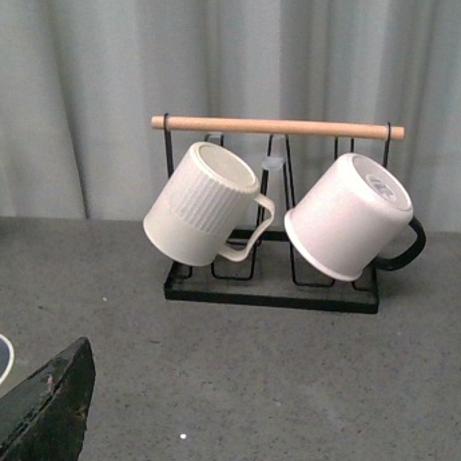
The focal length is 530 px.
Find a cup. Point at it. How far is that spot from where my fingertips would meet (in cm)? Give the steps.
Where the fingertips would meet: pixel (300, 352), depth ~ 10.0 cm
Cup: pixel (206, 198), depth ~ 48.3 cm
Ahead = object depth - fingertip depth = 48.3 - 10.0 = 38.3 cm
Right of the fingertips ~ -5.5 cm
Down from the fingertips ~ -5.3 cm
Total distance = sqrt(ahead**2 + right**2 + down**2) = sqrt(38.3**2 + (-5.5)**2 + (-5.3)**2) = 39.1 cm
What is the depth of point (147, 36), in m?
0.585
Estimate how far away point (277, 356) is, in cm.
49.4
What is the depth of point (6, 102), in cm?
62.5
